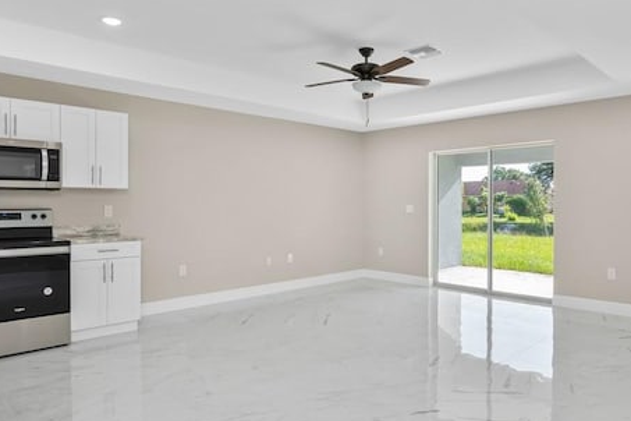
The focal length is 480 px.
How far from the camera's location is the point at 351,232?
24.8 feet

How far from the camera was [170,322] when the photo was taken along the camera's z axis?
4989mm

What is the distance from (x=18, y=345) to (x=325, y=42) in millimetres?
3550

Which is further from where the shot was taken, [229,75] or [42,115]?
[229,75]

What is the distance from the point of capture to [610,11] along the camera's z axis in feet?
9.34

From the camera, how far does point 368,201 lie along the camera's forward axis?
7.68 meters

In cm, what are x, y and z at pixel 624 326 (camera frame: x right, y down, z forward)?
(302, 114, 446)

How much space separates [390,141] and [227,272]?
3.19 metres

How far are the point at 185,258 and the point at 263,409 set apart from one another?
10.2 feet

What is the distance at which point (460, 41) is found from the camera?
163 inches

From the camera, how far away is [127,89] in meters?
4.98

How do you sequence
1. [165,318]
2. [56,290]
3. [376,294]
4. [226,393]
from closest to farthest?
1. [226,393]
2. [56,290]
3. [165,318]
4. [376,294]

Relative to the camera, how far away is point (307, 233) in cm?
693

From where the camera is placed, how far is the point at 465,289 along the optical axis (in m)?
6.49

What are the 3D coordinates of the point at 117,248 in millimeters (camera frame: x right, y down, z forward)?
(-1825, 353, 4590)

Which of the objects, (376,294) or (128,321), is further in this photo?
(376,294)

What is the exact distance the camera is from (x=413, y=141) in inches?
277

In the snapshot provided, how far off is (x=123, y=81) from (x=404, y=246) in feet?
14.5

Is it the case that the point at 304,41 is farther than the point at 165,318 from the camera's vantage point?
No

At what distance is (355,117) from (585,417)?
4818mm

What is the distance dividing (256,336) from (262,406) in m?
1.52

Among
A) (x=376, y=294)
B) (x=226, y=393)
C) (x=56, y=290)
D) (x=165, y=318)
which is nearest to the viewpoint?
(x=226, y=393)

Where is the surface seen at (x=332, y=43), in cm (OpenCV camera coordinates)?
(16, -150, 427)
